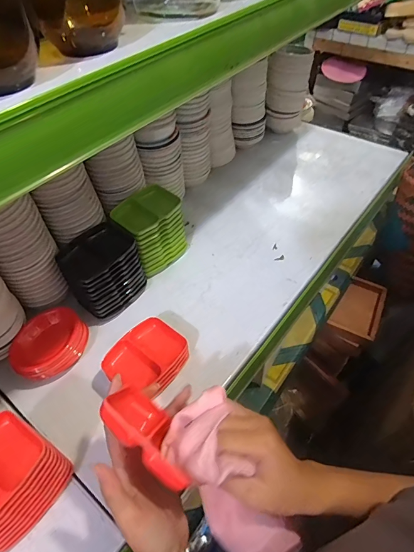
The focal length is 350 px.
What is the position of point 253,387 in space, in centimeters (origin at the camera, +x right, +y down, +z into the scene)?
(7.8, 18.8, 59.3)

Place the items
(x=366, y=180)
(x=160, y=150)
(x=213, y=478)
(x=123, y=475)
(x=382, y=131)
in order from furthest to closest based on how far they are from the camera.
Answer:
1. (x=382, y=131)
2. (x=366, y=180)
3. (x=160, y=150)
4. (x=123, y=475)
5. (x=213, y=478)

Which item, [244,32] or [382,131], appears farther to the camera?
[382,131]

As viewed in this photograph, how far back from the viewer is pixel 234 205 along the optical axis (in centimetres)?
70.6

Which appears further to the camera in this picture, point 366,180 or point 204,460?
point 366,180

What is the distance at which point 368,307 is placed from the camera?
85.9 cm

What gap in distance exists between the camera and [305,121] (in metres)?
0.933

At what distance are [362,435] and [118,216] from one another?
1.087 metres

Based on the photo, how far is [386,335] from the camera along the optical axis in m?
1.034

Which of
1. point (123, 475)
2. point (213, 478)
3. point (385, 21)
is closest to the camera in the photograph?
point (213, 478)

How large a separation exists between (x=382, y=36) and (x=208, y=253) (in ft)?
6.289

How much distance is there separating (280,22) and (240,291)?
0.353 meters

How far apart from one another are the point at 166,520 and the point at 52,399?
245 mm

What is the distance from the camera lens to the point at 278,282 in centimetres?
57.5

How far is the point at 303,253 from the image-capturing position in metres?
0.615

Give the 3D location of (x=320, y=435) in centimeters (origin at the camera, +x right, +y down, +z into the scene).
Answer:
(39.1, 54.6, 121.2)

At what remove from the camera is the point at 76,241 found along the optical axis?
509 mm

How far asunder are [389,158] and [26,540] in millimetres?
888

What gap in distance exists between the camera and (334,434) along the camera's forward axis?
119.3cm

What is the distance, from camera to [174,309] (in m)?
0.545

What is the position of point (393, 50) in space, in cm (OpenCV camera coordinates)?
(95.0, -114.8, 179.8)

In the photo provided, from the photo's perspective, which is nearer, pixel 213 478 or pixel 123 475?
pixel 213 478

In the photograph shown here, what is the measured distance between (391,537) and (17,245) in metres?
0.475
